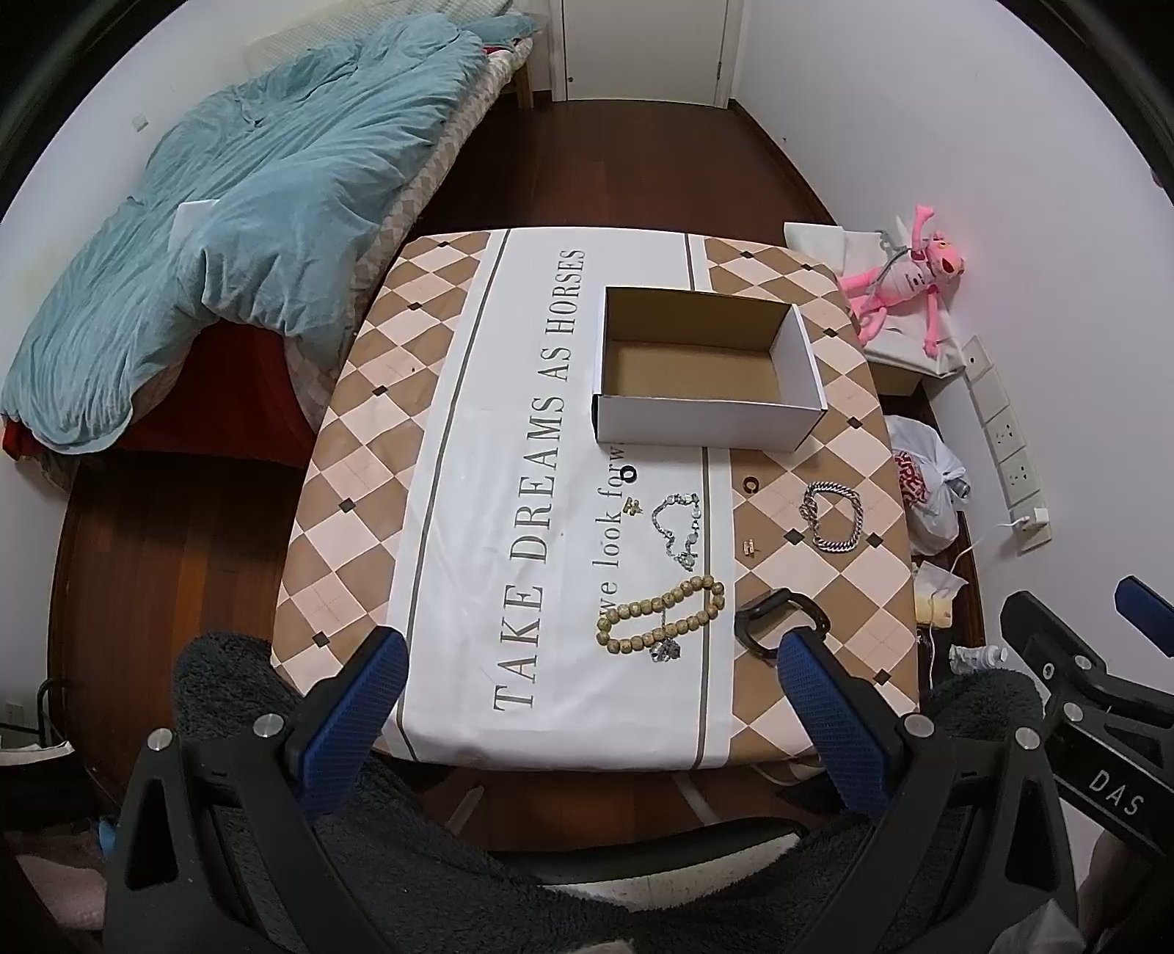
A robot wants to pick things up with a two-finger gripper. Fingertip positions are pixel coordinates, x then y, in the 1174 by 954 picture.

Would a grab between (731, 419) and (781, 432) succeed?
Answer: No

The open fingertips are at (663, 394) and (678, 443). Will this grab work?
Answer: No

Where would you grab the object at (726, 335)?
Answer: [[572, 358], [630, 360]]

